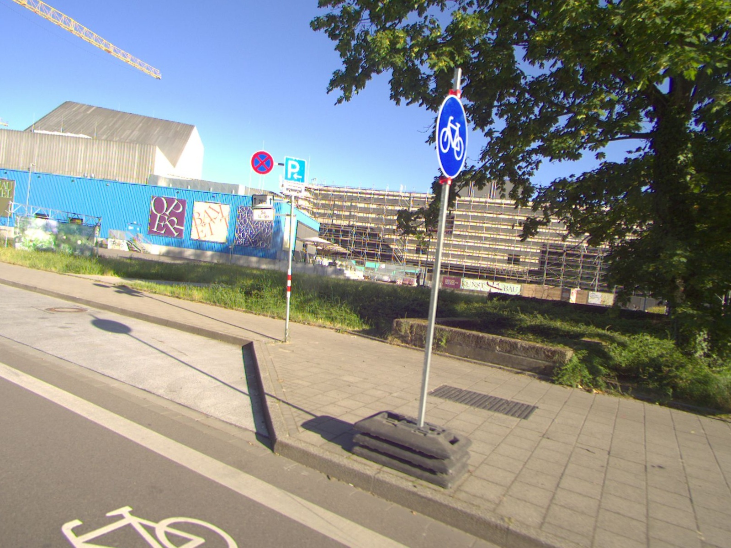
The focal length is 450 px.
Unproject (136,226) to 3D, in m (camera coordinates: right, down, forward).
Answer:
(-27.08, -5.37, 53.40)

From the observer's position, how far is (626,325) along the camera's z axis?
13.5 metres

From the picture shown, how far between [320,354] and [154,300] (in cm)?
684

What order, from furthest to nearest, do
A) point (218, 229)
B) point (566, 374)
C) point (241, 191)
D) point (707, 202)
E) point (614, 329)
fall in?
point (241, 191), point (218, 229), point (614, 329), point (707, 202), point (566, 374)

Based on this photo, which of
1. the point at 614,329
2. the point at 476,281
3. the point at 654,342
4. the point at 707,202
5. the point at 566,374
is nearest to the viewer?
the point at 566,374

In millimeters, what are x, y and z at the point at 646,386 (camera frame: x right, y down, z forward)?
(4419, 1701, 7067)

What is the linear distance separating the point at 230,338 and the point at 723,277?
26.4 ft

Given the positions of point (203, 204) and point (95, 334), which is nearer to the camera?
point (95, 334)

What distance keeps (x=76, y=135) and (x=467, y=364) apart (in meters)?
91.6

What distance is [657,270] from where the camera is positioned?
711cm

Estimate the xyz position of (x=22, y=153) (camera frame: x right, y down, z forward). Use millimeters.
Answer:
(-57393, -19373, 75766)

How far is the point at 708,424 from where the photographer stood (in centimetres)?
558

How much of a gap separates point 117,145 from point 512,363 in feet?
270

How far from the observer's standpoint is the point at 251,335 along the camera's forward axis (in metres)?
8.63

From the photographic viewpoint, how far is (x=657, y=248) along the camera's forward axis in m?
8.16

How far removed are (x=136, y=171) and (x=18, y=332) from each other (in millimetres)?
75651

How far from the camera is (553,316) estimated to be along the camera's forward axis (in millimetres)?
12646

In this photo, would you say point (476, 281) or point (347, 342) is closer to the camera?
point (347, 342)

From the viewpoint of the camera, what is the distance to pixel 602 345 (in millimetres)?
8483

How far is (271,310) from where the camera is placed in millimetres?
11564

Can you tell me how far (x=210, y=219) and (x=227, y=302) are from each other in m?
43.1

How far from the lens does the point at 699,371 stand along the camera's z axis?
279 inches

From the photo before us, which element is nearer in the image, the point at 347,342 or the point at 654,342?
the point at 347,342
